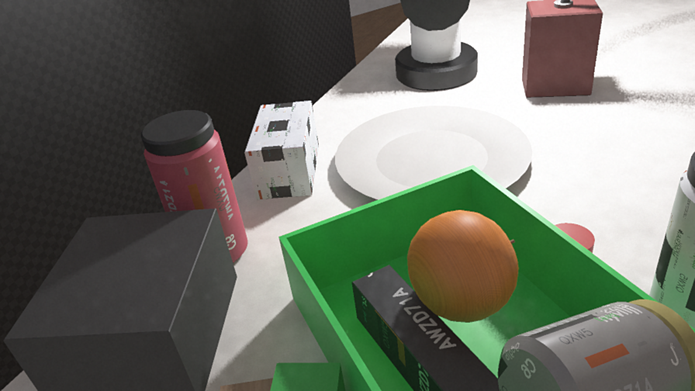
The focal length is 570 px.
**Question:** Give me the depth of the surface at (153, 367). [millimetres]
**Answer:** around 418 mm

**Question:** For this image, determine the depth of the plate at (430, 148). [millimetres]
**Answer:** around 714 mm

**Question:** How far back from the lens is the jar at (193, 171), in millimetres?
**Answer:** around 504 mm

**Question:** How much distance separates the camera from the box at (283, 150), in millimetres?
**Answer:** around 631 mm

**Question:** How far is it from the surface at (572, 81) over to the box at (283, 150), in millimetres?
**Answer:** around 423 mm

